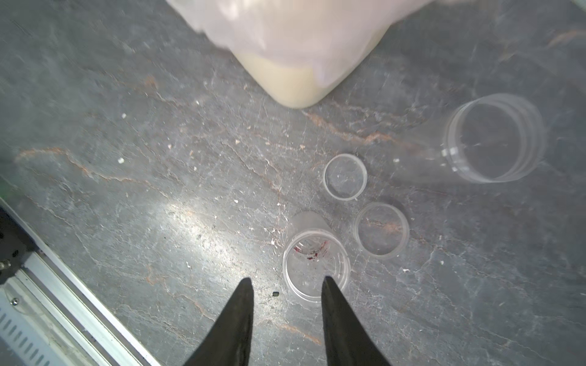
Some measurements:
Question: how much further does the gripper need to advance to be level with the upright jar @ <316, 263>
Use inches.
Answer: 5.3 in

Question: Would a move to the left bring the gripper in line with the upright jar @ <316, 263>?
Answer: Nope

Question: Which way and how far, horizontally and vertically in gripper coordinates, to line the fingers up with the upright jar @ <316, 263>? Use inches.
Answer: Right by 1.4 in, then down by 5.1 in

